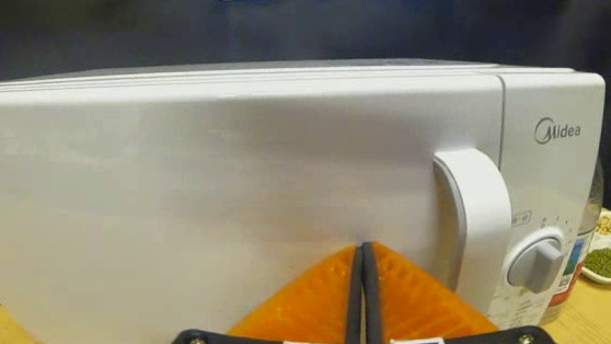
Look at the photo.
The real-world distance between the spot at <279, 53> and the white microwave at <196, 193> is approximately 36.7 centimeters.
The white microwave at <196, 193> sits 13.4 centimeters from the camera.
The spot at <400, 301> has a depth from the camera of 10.6 centimeters.
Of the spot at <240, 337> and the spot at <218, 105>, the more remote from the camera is the spot at <218, 105>.
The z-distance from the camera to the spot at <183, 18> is 43.5 centimeters.
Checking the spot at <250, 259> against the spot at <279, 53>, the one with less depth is the spot at <250, 259>.
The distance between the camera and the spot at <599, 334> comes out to 20.1 centimeters.
